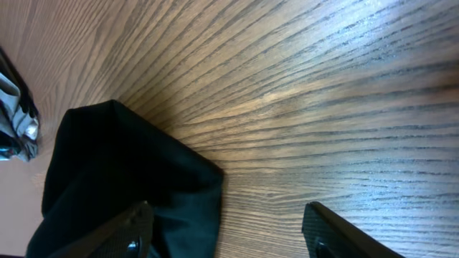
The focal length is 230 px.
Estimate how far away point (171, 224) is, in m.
0.214
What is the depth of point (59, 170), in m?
0.200
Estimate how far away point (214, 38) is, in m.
0.157
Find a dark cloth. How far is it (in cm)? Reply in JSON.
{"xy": [122, 165], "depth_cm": 22.8}
